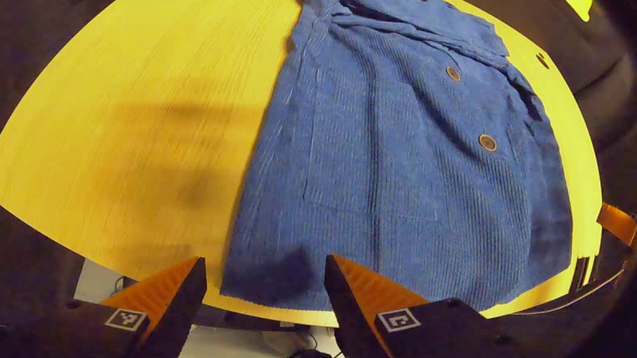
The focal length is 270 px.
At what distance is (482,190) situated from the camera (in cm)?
20.9

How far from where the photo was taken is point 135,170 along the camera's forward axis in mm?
171

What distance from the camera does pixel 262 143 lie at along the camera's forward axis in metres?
0.194

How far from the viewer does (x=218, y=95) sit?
0.210 metres

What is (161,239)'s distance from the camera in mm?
160

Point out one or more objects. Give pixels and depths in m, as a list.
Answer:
- garment (395,157): 0.211 m
- yellow wood-grain table (134,117): 0.186 m

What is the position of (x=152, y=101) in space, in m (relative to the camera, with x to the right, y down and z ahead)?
(-0.150, -0.082, 0.195)

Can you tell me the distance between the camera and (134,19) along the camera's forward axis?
235 mm

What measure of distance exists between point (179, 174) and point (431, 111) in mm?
244

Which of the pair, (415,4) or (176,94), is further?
(415,4)

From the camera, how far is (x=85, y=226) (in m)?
0.145

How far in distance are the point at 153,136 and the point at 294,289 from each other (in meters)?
0.177

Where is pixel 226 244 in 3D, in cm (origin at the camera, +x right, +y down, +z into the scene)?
(-6.3, 5.3, 16.9)

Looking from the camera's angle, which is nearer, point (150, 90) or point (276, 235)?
point (276, 235)

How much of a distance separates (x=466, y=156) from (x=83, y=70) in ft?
1.443

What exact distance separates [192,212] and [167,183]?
0.112ft

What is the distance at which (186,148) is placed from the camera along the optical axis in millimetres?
187

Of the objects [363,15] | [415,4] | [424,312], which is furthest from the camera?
[415,4]
